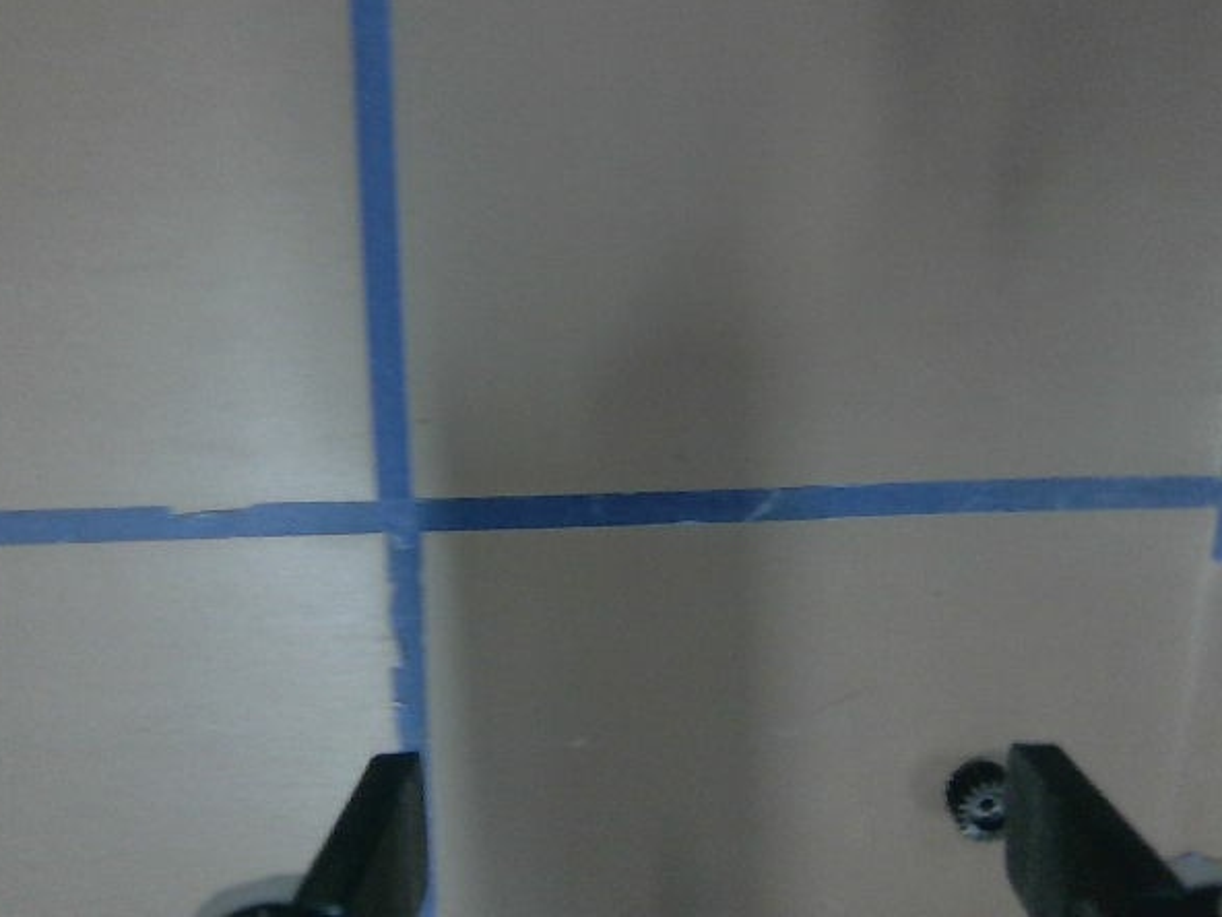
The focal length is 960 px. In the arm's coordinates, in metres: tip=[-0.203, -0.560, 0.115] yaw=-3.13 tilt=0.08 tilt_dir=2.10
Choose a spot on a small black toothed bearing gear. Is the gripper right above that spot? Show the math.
Small black toothed bearing gear: pixel (975, 787)
Where the gripper would land: (663, 546)
Error right in the picture ≈ 0.096 m
Error up in the picture ≈ -0.082 m
Picture right, in the arm's axes = (cos(yaw), sin(yaw)) = (cos(-3.13), sin(-3.13)) = (-1.000, -0.012)
Picture up, in the arm's axes = (-sin(yaw), cos(yaw)) = (0.012, -1.000)
Move = error right * picture right + error up * picture up = 0.096 * (-1.000, -0.012) + (-0.082) * (0.012, -1.000) = (-0.097, 0.081) m
New position = tip + move = (-0.203, -0.560) + (-0.097, 0.081) = (-0.300, -0.479) m
Length of the move = sqrt((-0.097)^2 + 0.081^2) = 0.126 m
Lined up (within 0.02 m)? 0.126 >= 0.02, so no
